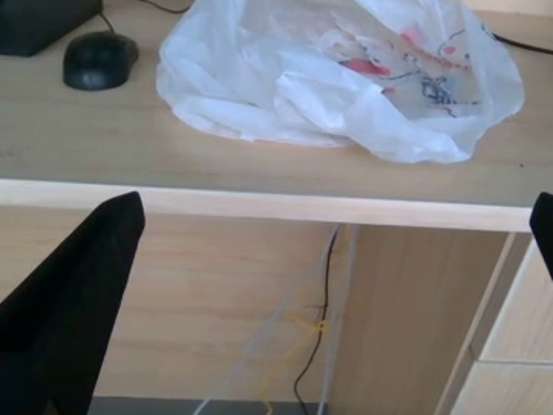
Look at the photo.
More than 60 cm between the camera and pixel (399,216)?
no
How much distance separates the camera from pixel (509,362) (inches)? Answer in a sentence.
Looking through the camera, pixel (509,362) is about 15.8 in away.
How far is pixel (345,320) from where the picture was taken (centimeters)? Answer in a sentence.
From the viewpoint of this photo, pixel (345,320) is 97.2 cm away.
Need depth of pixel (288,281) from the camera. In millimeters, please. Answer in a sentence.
Looking through the camera, pixel (288,281) is about 1016 mm away.
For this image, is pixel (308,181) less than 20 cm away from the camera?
no
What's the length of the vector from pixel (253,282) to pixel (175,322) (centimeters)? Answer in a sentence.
The actual distance between pixel (253,282) and pixel (175,322) is close to 21.3 cm.
